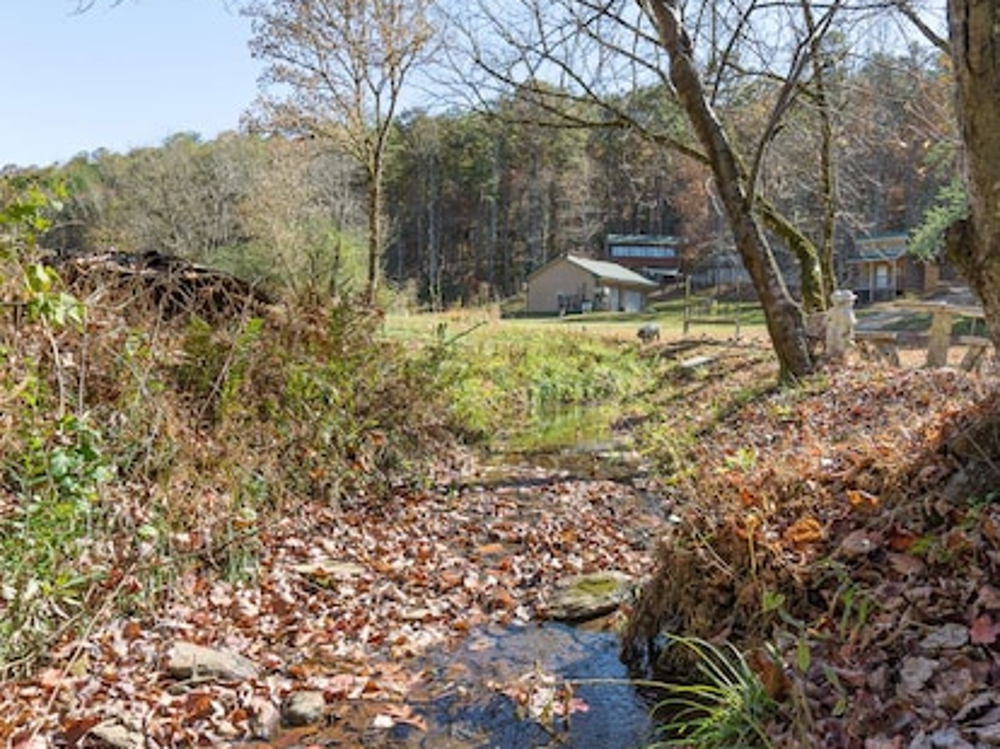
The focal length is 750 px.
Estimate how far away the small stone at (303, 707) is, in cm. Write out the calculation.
Edge pixels: (281, 708), (326, 708)
True size ≈ 19.7 cm
Apparent size = 326 - 281 = 45 px
Depth = focal length * true size / apparent size = 750 * 19.7 / 45 = 328.3 cm
